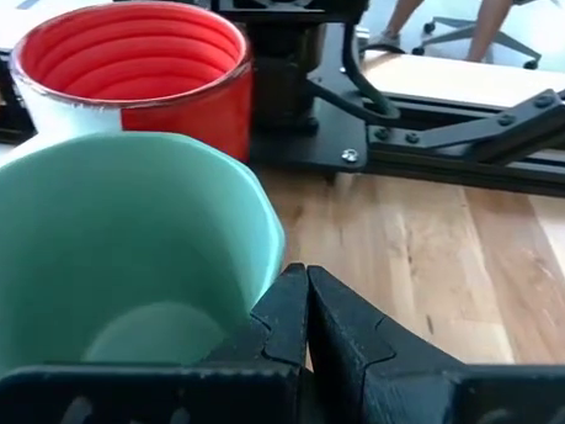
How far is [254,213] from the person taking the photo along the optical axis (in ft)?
0.384

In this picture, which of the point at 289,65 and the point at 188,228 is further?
the point at 289,65

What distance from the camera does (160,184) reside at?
13.8cm

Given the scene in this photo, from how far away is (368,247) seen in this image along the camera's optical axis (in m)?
0.276

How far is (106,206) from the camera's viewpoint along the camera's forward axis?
0.452 feet

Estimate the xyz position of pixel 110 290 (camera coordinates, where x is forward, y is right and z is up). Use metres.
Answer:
(0.154, -0.067, -0.031)

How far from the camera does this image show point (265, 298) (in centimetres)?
8.2

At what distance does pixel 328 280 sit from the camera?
93 mm

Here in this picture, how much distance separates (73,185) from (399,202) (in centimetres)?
23.4

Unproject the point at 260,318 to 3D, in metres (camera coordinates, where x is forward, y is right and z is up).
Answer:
(0.073, -0.004, -0.020)

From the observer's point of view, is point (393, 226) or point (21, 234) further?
point (393, 226)

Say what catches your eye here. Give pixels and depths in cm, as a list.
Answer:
- teal mug (97, 286): 14.9 cm

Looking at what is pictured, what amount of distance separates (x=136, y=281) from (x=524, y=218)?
28.1 cm

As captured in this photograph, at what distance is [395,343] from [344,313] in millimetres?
13

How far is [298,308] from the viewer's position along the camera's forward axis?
78 mm

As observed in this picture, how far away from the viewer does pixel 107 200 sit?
0.449 feet

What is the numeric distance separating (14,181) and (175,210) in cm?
5.1

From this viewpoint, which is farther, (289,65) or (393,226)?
(393,226)
